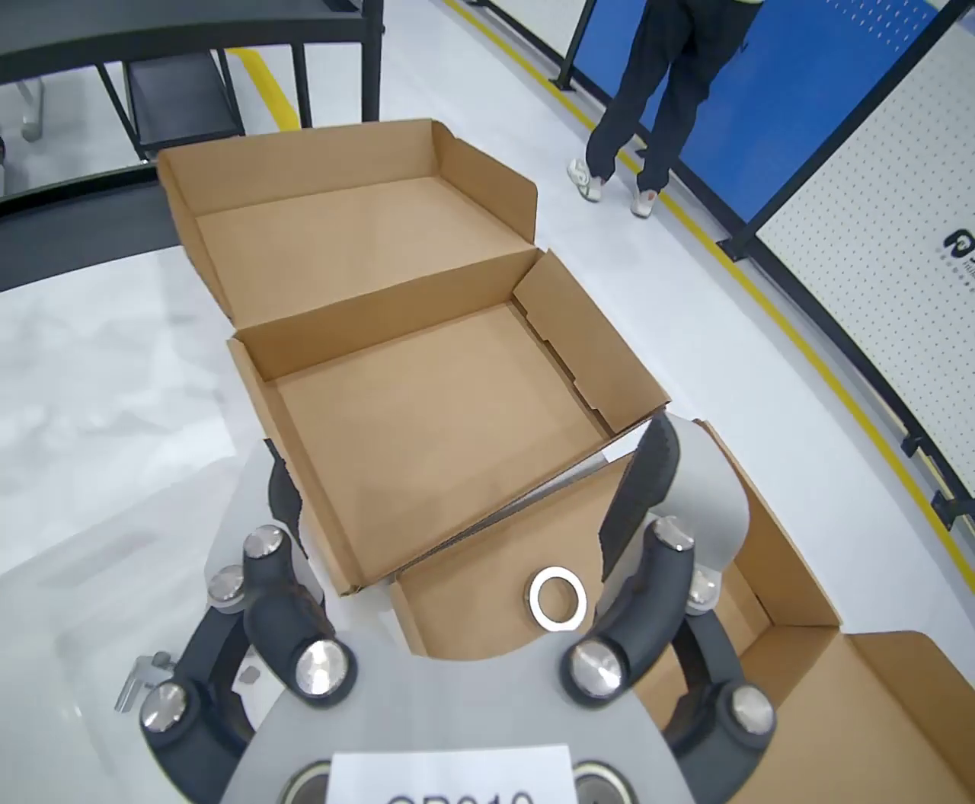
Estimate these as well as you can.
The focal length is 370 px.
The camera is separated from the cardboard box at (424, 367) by 36.8cm.
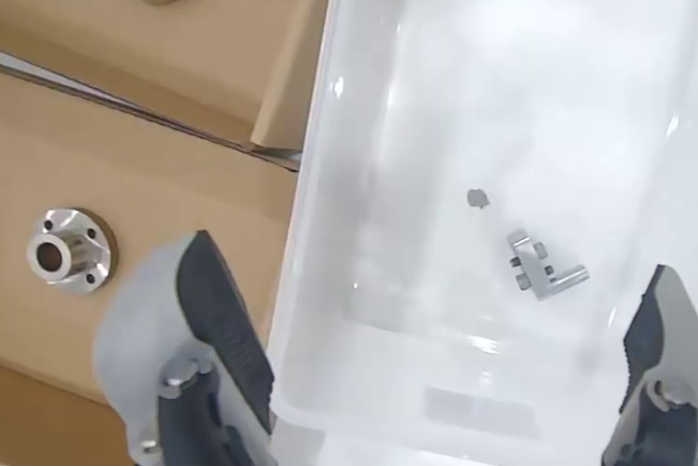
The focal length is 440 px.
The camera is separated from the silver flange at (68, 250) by 26.3cm.
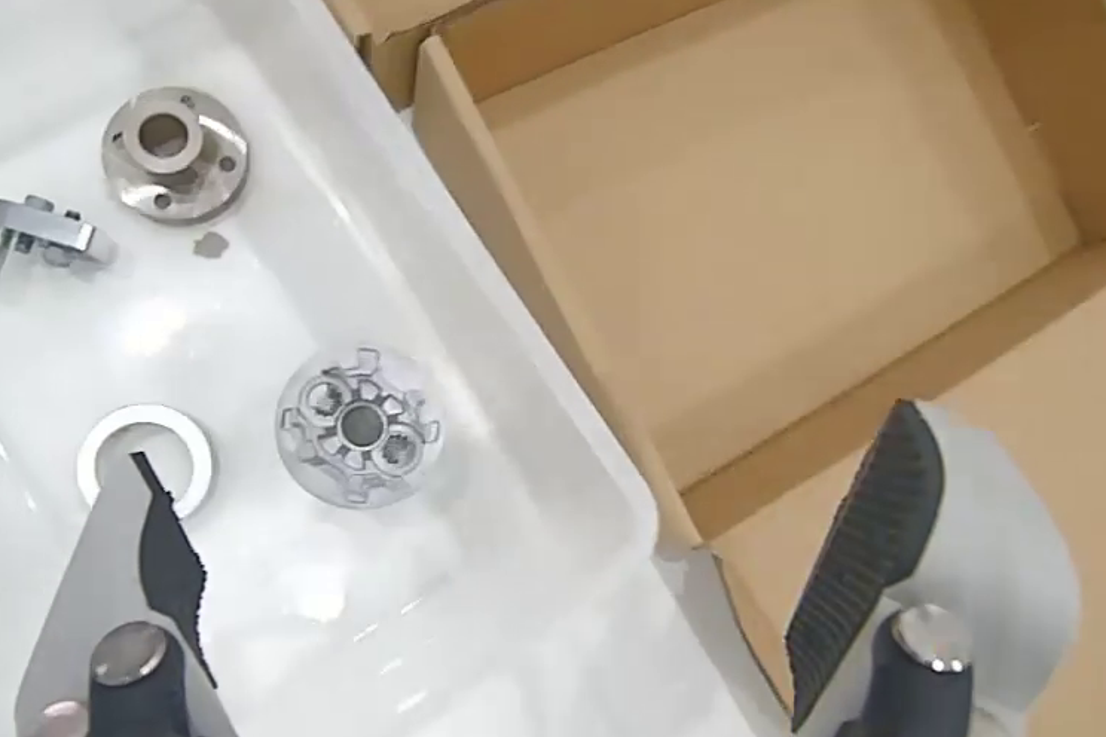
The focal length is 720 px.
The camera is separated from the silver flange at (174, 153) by 29.5cm.
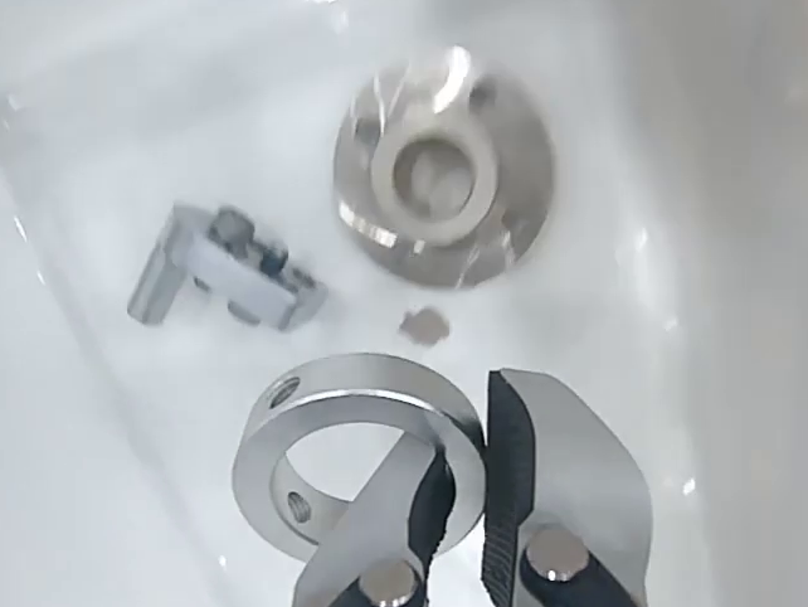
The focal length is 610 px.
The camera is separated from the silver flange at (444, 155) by 17.0cm.
